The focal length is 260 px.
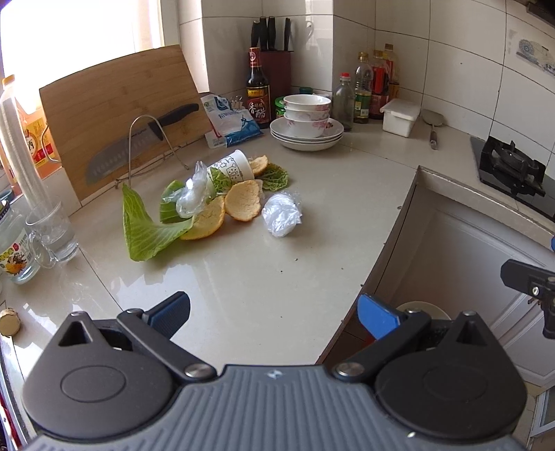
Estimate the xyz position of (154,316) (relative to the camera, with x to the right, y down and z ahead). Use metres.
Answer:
(-0.052, 0.036, 0.098)

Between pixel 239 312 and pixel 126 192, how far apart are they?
0.225 meters

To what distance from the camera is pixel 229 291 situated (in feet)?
1.008

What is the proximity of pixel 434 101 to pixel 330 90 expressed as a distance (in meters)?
0.529

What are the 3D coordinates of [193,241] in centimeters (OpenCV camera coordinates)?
(-12.1, 1.2, 37.3)

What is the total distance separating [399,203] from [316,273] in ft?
0.755

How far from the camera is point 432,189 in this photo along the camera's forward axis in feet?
1.829

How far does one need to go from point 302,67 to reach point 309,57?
0.145 feet

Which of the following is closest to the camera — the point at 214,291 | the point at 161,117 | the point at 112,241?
the point at 214,291

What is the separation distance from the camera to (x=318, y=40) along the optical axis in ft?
1.944

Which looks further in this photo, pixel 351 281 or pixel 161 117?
pixel 161 117

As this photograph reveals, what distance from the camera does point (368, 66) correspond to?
2.065ft

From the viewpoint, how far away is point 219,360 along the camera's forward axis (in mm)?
240

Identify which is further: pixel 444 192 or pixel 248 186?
pixel 444 192

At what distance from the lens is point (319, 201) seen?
1.436 feet

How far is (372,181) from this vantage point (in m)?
0.487

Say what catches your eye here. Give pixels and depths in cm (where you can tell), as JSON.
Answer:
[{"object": "cutting board", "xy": [118, 114], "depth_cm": 40.6}, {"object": "big cabbage leaf", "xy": [145, 225], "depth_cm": 37.0}, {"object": "twisted clear plastic bag", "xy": [194, 194]}, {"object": "crumpled plastic ball", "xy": [281, 215], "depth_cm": 34.8}, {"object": "paper cup", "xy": [232, 168], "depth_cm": 42.2}, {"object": "knife", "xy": [138, 142], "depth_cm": 44.5}]

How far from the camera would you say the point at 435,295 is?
0.782m
